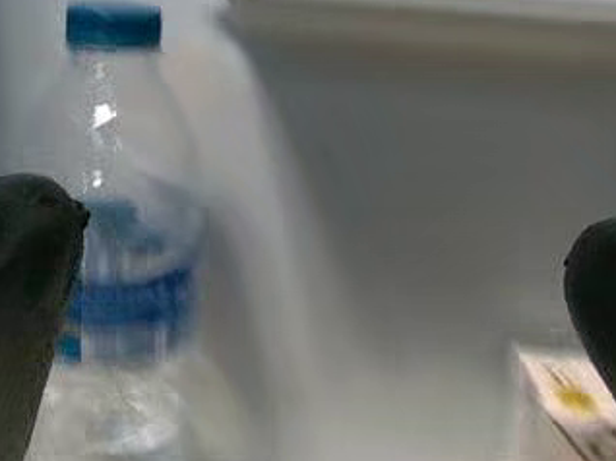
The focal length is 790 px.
**Question:** If the picture were mirrored top-to-bottom, would the bottle at (105, 458) then sit nearer the bottom edge than the blue cap at (97, 22)?
**Answer:** no

**Question:** In a left-right mirrored copy of this photo, which side shows the blue cap at (97, 22), right or left?
**Answer:** right

**Question:** Sliding the blue cap at (97, 22) straight sideways out of the frame, which way is the shorter trip, left or right?
**Answer:** left

